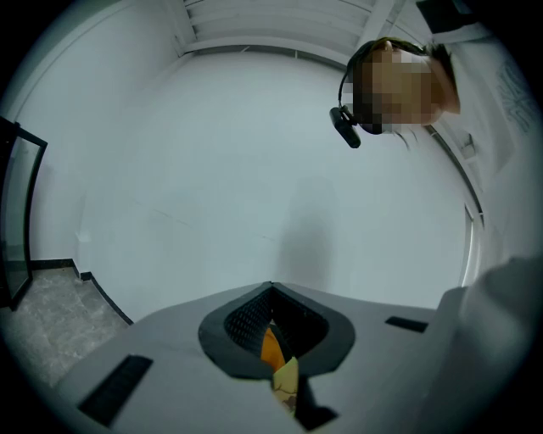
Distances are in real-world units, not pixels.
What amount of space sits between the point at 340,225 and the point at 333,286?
295 millimetres

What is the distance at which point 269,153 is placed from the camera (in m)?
0.602

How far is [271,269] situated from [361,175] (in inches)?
26.89

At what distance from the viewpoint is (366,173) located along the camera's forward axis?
0.606 metres

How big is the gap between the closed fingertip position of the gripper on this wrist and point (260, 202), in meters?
0.483

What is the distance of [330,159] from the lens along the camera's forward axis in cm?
60.8

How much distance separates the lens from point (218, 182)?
580mm

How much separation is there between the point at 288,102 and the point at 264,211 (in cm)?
73.0

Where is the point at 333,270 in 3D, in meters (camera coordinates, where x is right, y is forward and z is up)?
(0.299, 0.540, -0.246)

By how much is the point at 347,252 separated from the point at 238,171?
653mm

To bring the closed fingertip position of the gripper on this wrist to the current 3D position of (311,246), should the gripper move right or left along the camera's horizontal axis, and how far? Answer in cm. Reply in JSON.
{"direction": "right", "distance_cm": 17.9}

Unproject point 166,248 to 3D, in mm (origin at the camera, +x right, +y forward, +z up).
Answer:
(-524, 537, -154)

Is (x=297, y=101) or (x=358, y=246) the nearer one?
(x=358, y=246)

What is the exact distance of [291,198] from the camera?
1.895 feet

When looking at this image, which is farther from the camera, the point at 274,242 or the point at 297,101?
the point at 297,101

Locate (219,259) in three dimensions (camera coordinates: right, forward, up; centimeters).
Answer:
(-22.8, 53.8, -18.6)

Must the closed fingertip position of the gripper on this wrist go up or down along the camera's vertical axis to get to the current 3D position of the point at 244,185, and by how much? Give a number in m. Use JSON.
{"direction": "up", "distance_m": 0.209}

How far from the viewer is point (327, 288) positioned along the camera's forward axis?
0.529 meters

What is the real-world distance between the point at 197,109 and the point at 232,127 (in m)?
0.356

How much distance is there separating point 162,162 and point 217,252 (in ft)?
2.070

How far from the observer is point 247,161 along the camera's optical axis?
23.42 inches

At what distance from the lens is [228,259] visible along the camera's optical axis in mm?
539

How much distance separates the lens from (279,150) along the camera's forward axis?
1.988ft

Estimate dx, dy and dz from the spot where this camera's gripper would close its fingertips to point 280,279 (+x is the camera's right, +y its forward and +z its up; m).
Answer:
(0.037, 0.423, -0.216)
